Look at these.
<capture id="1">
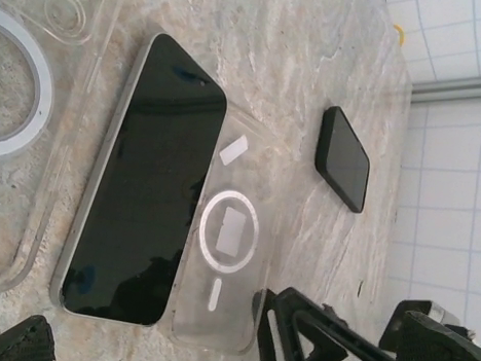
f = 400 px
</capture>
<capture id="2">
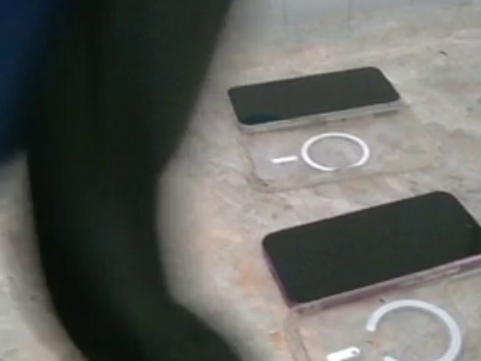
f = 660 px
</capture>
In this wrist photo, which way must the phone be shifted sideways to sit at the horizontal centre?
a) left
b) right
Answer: a
